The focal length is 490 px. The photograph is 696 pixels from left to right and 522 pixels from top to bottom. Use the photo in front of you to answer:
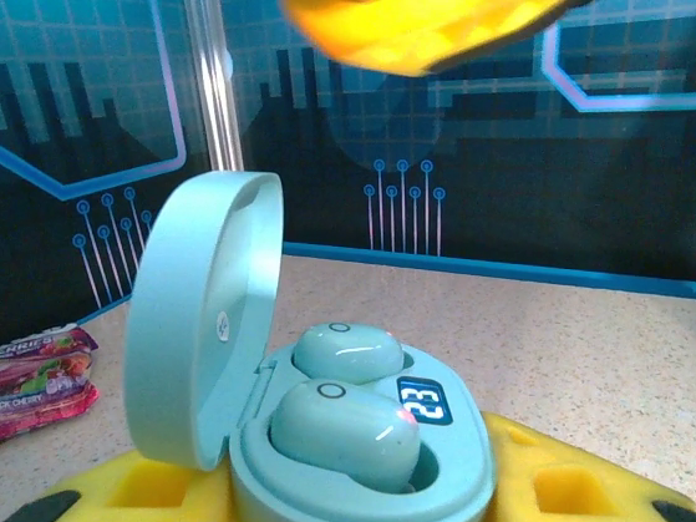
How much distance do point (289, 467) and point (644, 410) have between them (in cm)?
40.4

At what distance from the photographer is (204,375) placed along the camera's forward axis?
6.5 cm

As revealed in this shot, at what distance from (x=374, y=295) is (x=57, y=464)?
0.364 metres

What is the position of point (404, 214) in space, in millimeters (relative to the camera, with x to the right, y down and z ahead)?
(85, -70, 739)

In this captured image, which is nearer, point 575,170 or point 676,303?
point 676,303

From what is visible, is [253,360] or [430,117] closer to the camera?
[253,360]

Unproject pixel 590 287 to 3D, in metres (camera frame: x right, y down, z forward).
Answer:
(0.313, 0.034, 0.617)

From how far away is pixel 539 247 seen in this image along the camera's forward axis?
66.7 centimetres

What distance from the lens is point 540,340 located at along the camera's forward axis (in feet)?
1.567

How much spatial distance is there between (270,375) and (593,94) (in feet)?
2.033

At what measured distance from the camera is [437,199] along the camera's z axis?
2.322ft

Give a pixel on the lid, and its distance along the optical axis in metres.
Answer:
(199,320), 0.050 metres

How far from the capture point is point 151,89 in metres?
0.698

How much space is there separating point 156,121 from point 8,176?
0.744 feet

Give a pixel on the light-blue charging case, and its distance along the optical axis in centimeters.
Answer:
[356, 518], 5.4 centimeters

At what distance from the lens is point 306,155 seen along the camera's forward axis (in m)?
0.775

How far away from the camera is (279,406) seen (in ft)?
0.224

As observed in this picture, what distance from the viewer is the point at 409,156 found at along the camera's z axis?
0.704 meters

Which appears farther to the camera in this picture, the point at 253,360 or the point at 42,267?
the point at 42,267
